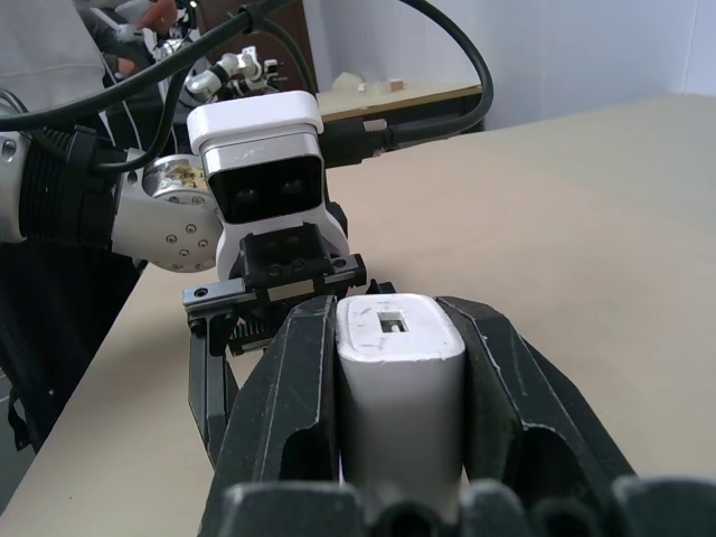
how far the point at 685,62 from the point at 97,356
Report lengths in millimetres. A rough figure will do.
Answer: Around 884 mm.
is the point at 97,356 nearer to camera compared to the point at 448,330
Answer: No
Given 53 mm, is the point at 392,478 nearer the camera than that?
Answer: No
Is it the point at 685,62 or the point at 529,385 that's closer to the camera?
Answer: The nearer one is the point at 529,385.
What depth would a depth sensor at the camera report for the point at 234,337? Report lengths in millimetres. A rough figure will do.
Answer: Roughly 192 mm from the viewpoint.
